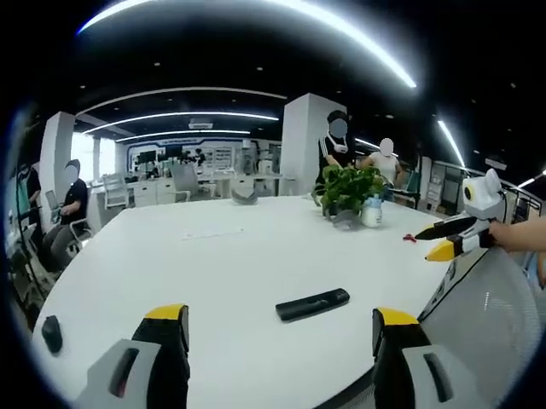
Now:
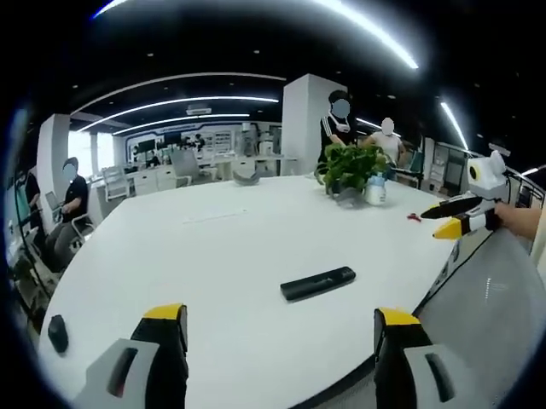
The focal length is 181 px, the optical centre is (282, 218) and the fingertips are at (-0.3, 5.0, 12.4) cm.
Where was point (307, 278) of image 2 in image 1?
[302, 299]
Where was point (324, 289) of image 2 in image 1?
[319, 310]
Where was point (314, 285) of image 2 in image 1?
[309, 305]
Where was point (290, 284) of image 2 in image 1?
[285, 304]
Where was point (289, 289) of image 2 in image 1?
[284, 309]
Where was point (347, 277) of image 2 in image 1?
[342, 299]
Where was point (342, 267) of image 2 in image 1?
[336, 289]
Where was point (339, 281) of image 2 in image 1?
[334, 303]
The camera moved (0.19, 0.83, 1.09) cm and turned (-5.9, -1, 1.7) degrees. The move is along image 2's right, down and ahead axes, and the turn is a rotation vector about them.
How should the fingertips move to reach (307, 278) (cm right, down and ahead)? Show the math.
Match in image 1: (302, 299)
Lens distortion: small
Corrected for the turn = (302, 299) rotated by (5.9, 1, -1.7) degrees = (306, 277)
Parallax in x = 306 - 307 = -1 px, too small to triangulate
Depth: about 32.4 cm
Right of the camera: about 4.7 cm
Down from the camera: about 11.1 cm
From the fingertips = (right, down, depth) - fingertips = (4.7, 11.1, 32.4) - (-0.3, 5.0, 12.4) = (5.0, 6.1, 20.0) cm
Between the fingers? no
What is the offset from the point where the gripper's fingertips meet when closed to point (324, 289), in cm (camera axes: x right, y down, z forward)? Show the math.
Match in image 1: (319, 310)
Lens distortion: too large to triangulate
Depth: about 30.7 cm
Right of the camera: about 7.7 cm
Down from the camera: about 12.9 cm
From the fingertips = (right, down, depth) - fingertips = (7.7, 12.9, 30.7) - (-0.3, 5.0, 12.4) = (8.0, 7.9, 18.3) cm
Between the fingers? no
